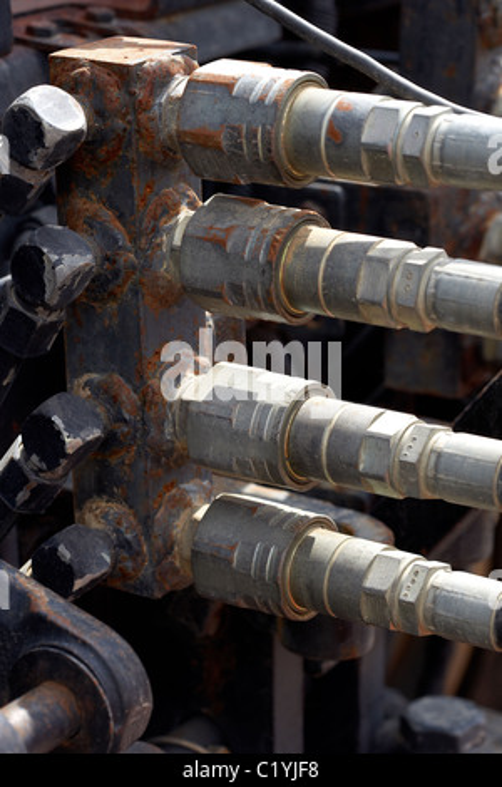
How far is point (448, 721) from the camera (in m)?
1.292
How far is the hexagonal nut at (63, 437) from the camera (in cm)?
102.2
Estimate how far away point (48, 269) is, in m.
1.000
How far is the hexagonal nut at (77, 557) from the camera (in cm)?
103.9
